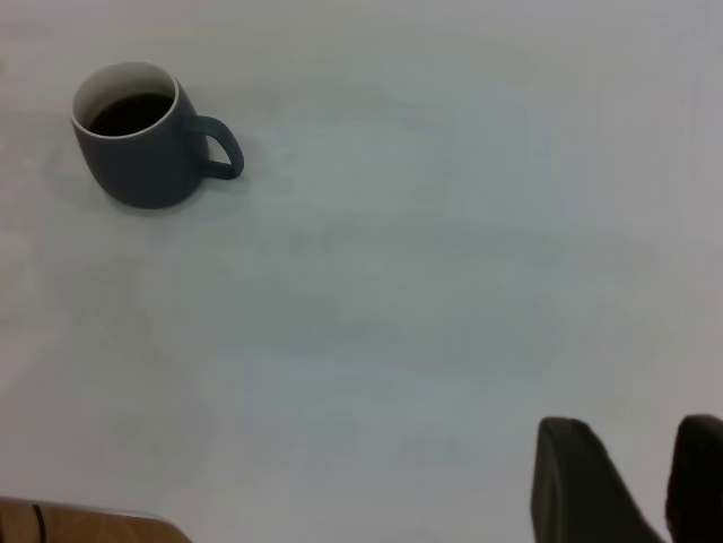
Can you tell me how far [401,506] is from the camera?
46.4 cm

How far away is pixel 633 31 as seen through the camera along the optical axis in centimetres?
68.6

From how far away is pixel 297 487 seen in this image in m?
0.472

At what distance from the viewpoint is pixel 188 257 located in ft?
1.853

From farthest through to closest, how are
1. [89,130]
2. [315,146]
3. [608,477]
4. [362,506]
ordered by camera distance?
[315,146] → [89,130] → [362,506] → [608,477]

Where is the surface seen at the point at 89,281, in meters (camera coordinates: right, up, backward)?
(-0.213, -0.003, -0.556)

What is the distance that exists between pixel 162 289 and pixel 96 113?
0.481 ft

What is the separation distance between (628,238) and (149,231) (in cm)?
39.7

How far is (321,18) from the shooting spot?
27.66 inches

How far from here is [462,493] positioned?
468 millimetres

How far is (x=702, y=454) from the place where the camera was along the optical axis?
0.384ft

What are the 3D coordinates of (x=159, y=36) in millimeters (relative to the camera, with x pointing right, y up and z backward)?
(-195, 240, -692)

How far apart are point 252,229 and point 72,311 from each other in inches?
6.09

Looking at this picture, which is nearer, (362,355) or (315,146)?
(362,355)

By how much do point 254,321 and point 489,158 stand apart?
0.253 m

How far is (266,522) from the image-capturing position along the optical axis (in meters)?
0.460

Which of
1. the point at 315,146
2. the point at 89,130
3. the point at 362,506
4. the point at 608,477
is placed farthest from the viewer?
the point at 315,146

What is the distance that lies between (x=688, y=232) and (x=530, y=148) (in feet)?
0.486

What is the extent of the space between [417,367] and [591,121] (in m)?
0.292

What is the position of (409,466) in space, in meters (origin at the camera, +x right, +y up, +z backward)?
(0.037, -0.131, -0.477)

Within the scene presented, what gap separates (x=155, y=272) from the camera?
55.9 cm

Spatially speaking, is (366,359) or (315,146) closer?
(366,359)

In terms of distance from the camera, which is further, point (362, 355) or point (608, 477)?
point (362, 355)
